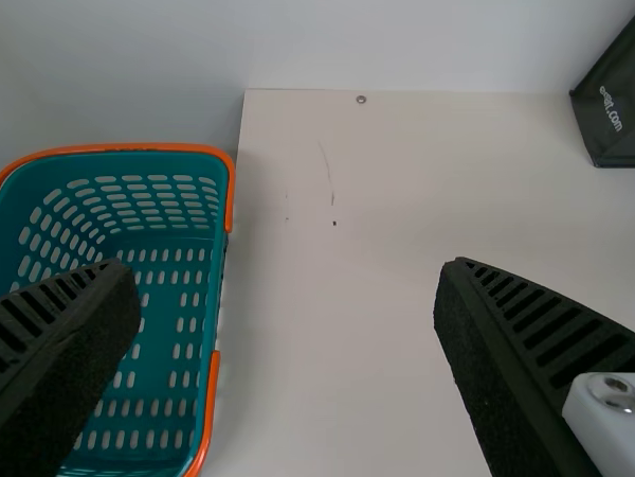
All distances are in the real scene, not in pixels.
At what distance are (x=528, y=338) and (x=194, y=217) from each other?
1.862 ft

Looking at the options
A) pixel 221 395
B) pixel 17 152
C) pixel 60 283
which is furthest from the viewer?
pixel 17 152

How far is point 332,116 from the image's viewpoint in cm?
57.9

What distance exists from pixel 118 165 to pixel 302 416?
370 millimetres

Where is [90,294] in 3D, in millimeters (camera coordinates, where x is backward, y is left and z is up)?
(-93, 52, -13)

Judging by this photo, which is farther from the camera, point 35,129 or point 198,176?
point 35,129

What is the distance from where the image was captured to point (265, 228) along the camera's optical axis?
0.497 meters

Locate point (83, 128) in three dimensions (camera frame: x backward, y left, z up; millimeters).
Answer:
(-675, 388, 181)

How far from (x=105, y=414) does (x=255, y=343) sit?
24.9 centimetres

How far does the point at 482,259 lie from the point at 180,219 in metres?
0.418

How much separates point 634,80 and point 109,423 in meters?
0.761

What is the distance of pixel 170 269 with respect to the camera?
61.9 centimetres

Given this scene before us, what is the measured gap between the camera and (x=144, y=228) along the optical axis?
2.041 feet

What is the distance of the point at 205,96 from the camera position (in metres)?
0.616

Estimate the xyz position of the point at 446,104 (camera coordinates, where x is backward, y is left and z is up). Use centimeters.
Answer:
(-59.1, -18.6, 19.3)

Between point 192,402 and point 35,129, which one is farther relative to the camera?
point 35,129

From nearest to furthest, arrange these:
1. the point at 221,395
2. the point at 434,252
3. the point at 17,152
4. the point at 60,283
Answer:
the point at 60,283
the point at 221,395
the point at 434,252
the point at 17,152

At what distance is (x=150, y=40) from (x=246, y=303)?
366mm

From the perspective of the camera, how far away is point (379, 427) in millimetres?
400

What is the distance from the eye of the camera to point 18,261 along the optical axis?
46.4 cm

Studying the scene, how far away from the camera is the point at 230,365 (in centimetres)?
42.5

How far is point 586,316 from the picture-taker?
0.269 feet
